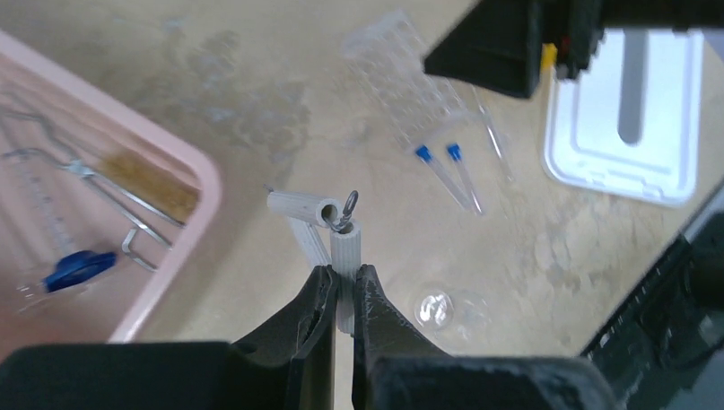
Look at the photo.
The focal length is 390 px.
I want to know how far the spot at pixel 599,276 is from the camera.
Answer: 453 millimeters
I want to know how far the spot at pixel 510,119 is from the camera.
Answer: 450 millimeters
I want to know how far the blue-ended dropper @ 73,267 is from the camera.
Answer: 309 millimeters
I want to know how far the spot at pixel 101,132 is from the camera.
Answer: 361 millimeters
I want to know how far the spot at pixel 523,29 is from the camera.
Answer: 204 millimeters
I want to know how far the spot at pixel 123,116 is from the camera.
Answer: 234 millimeters
